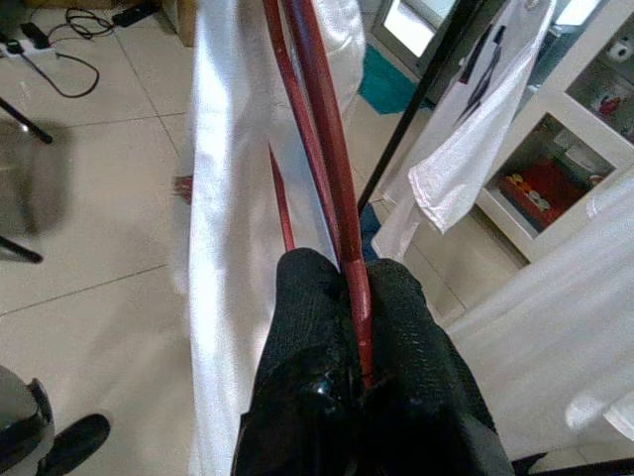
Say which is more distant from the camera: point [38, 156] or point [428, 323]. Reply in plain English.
Point [38, 156] is more distant.
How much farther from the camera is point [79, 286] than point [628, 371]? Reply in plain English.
Roughly 356 mm farther from the camera.
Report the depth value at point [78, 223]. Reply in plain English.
It's 979 mm away.
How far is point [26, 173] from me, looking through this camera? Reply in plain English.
It's 1030 mm away.
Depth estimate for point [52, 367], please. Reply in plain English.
I'd say 794 mm.
